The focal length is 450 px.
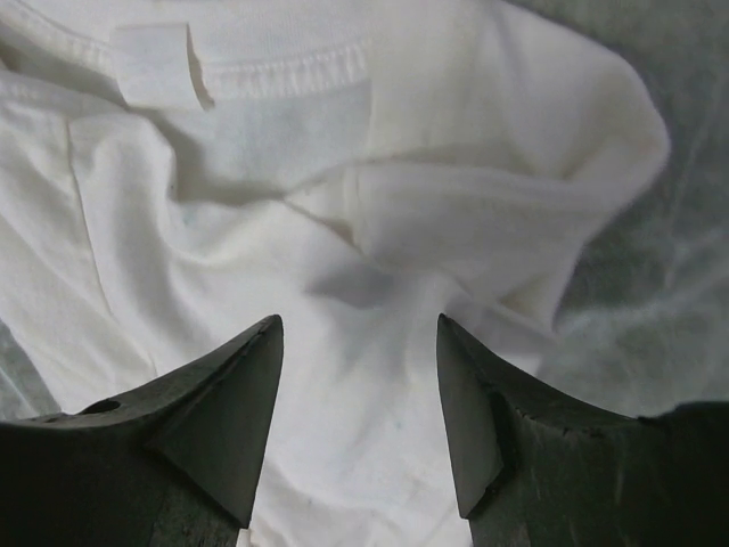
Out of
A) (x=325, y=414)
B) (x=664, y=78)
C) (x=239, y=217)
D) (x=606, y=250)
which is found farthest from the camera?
(x=325, y=414)

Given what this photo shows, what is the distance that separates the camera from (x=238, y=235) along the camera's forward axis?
0.169 meters

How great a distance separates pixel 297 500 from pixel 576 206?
19.6 cm

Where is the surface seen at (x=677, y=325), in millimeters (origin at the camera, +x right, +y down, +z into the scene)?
(98, 17, 142)

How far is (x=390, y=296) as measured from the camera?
0.162 metres

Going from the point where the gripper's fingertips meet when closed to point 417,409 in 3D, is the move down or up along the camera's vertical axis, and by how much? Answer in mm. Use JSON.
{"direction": "down", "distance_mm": 39}

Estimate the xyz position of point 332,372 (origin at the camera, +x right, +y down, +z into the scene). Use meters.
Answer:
(-0.017, 0.041, 0.181)

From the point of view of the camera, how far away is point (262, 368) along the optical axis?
124 millimetres

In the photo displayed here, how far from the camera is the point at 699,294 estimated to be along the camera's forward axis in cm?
13.6

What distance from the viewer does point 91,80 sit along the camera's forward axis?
0.163 meters

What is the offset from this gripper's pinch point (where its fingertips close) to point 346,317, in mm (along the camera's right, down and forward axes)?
(-5, -1, 19)

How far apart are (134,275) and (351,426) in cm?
11.7

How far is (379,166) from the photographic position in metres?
0.141

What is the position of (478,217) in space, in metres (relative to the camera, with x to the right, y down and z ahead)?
(0.032, -0.016, 0.137)

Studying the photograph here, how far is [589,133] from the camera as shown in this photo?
0.402ft

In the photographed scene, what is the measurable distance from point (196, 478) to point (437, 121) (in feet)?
0.364

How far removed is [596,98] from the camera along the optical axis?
0.118m

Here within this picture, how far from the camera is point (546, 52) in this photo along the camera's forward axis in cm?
11.8

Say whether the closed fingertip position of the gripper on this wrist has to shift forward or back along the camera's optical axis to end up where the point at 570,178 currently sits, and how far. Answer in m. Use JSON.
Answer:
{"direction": "back", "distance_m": 0.021}

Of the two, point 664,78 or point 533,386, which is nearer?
point 533,386

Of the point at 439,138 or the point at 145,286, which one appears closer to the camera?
the point at 439,138

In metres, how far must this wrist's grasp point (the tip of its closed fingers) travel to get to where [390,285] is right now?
0.020

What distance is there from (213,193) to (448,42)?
0.326 feet

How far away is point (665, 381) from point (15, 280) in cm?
26.8

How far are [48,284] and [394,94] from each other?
17.6 cm

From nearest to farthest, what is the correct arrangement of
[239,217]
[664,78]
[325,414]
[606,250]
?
[664,78]
[606,250]
[239,217]
[325,414]

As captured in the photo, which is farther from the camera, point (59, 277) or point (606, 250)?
point (59, 277)
